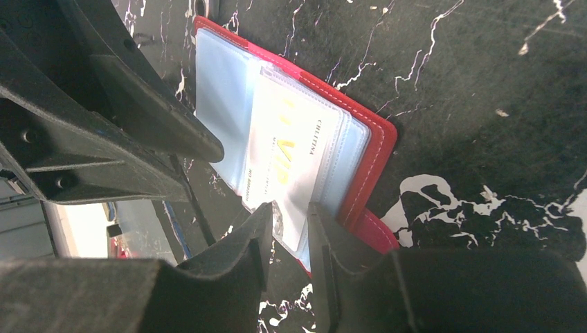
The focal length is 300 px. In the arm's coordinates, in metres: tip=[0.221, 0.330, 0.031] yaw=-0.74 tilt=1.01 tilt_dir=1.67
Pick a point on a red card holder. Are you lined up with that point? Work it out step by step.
Red card holder: at (353, 215)
Going straight down, the gripper lands at: (302, 203)
Gap right in the picture ≈ 0.028 m
Gap up in the picture ≈ 0.002 m
Picture right, in the arm's axes = (cos(yaw), sin(yaw)) = (cos(-0.74), sin(-0.74)) = (0.738, -0.674)
Picture up, in the arm's axes = (-sin(yaw), cos(yaw)) = (0.674, 0.738)
Move = gap right · picture right + gap up · picture up = 0.028 · (0.738, -0.674) + 0.002 · (0.674, 0.738) = (0.022, -0.017) m
Goal = tip + move = (0.221, 0.330) + (0.022, -0.017) = (0.243, 0.313) m
Distance to move = √(0.022² + (-0.017)²) = 0.028 m
Lined up (within 0.02 m)? 0.028 ≥ 0.02, so no
